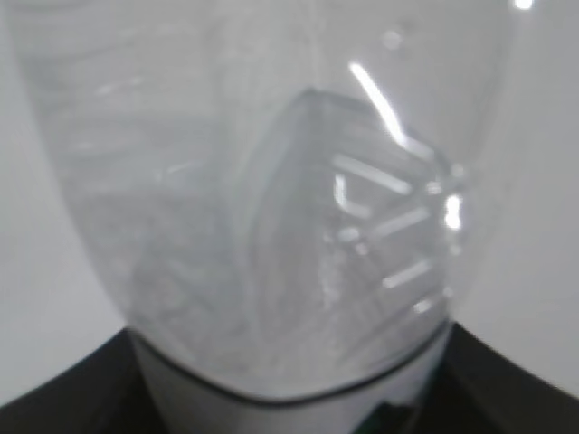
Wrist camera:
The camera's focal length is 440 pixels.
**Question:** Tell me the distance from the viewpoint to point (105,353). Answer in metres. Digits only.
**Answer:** 0.081

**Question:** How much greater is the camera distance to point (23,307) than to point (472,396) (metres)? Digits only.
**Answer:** 0.193

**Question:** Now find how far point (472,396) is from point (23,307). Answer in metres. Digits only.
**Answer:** 0.268

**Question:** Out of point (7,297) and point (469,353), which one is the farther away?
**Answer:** point (7,297)

